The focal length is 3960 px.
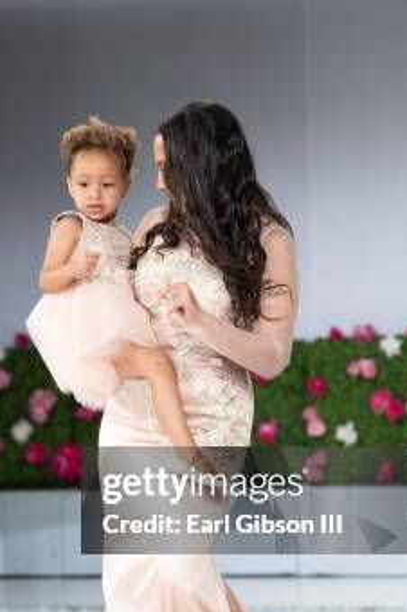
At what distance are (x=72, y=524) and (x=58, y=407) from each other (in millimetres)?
538

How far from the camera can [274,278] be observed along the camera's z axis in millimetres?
7621

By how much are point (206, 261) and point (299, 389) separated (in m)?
9.58

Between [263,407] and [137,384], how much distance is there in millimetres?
9503

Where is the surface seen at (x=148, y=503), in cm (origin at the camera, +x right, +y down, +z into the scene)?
(-10, 38, 753)

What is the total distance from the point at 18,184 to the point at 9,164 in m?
0.11

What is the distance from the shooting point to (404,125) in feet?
56.6

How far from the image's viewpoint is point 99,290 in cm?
761

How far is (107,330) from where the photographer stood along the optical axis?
7550 mm

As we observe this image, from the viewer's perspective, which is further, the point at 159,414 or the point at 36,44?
the point at 36,44

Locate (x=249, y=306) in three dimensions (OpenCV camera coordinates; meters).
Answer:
(0.09, 0.00, 7.58)

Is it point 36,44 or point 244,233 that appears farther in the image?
point 36,44

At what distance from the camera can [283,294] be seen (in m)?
7.62

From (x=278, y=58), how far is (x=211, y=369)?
10.1m

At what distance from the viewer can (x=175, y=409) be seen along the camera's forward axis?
749cm

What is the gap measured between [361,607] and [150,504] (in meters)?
6.76

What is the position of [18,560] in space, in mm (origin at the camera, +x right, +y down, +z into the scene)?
(-789, 1089, 16910)

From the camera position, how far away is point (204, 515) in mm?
7603

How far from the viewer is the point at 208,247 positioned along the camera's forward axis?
7549 mm

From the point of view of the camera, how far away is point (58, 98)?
18.0m

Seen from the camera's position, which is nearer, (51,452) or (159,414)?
(159,414)
